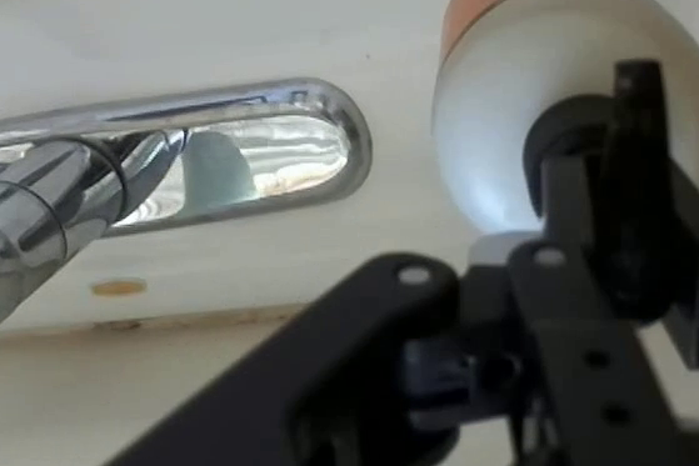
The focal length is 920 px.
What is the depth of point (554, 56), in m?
0.191
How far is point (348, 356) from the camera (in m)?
0.104
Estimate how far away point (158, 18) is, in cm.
57.2
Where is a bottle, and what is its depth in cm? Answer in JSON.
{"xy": [548, 13], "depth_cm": 19.5}
